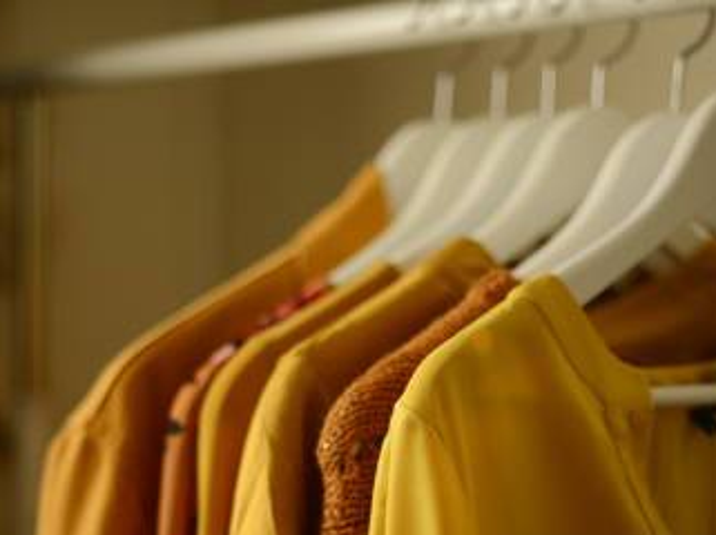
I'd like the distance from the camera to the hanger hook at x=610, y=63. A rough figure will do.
115 cm.

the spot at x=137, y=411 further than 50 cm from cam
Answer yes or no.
Yes.

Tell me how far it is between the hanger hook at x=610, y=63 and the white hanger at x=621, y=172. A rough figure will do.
12 cm.

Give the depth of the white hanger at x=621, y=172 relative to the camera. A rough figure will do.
106 cm.

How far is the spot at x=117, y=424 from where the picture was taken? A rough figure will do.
109 cm.

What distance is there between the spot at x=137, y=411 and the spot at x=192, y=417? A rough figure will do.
4 cm.

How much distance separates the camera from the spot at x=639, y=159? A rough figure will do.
107 cm.

